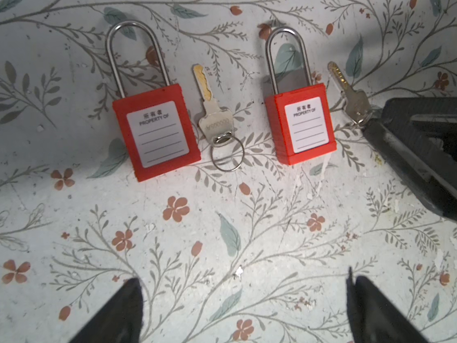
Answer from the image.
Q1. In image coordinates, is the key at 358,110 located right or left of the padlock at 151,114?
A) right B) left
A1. A

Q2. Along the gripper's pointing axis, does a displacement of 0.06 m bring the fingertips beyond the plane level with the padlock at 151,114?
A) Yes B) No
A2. B

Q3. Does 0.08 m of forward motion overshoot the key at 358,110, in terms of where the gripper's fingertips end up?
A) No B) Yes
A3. A

